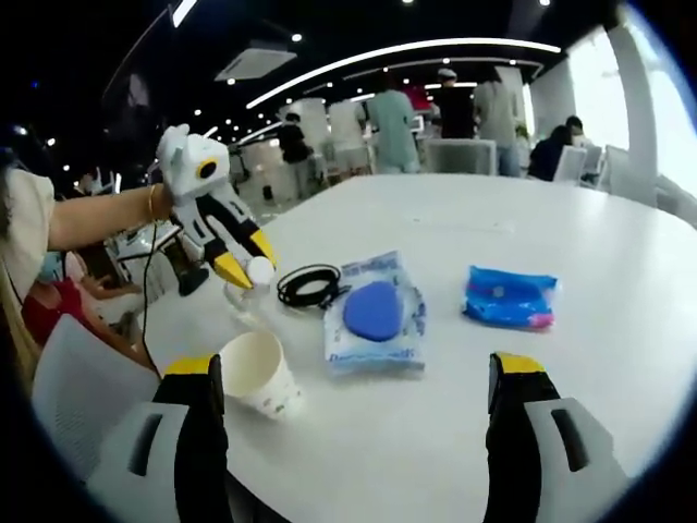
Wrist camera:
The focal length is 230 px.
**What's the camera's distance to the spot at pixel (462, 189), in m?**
0.734 meters

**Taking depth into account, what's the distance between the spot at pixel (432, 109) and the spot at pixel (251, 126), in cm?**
428.3 centimeters

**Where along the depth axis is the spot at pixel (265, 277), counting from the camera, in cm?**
23.0 centimeters

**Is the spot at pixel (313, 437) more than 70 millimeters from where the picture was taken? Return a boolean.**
True

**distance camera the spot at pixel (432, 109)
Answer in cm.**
248.8 centimeters

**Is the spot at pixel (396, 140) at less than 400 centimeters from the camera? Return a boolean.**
True

